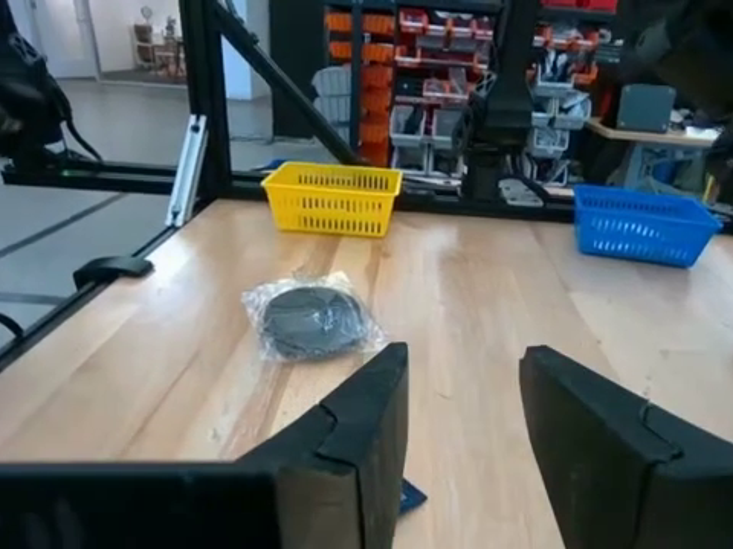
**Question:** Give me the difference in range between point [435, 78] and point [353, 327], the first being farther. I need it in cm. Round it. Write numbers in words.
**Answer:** One hundred eighty-three centimetres.

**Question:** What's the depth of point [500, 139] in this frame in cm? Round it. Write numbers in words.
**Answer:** Sixty-two centimetres.

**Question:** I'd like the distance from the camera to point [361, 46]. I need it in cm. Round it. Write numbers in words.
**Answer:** Two hundred forty centimetres.

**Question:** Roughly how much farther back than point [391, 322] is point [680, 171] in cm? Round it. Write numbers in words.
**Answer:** One hundred eighty centimetres.

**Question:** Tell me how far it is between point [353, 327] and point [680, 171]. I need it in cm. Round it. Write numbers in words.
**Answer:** Two hundred forty-two centimetres.

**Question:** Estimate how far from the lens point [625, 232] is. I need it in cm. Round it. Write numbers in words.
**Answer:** Fifty-four centimetres.

